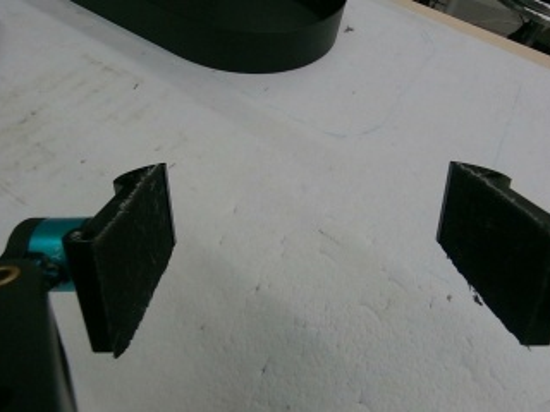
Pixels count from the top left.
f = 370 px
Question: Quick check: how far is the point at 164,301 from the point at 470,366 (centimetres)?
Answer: Roughly 12.6 cm.

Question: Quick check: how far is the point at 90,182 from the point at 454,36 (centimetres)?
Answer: Roughly 31.3 cm.

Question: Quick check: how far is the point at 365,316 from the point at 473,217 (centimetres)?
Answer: Roughly 7.6 cm.

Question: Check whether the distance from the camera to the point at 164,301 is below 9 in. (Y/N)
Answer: Y.

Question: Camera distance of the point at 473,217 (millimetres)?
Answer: Roughly 96 mm.

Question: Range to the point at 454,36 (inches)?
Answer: Roughly 12.6 in.

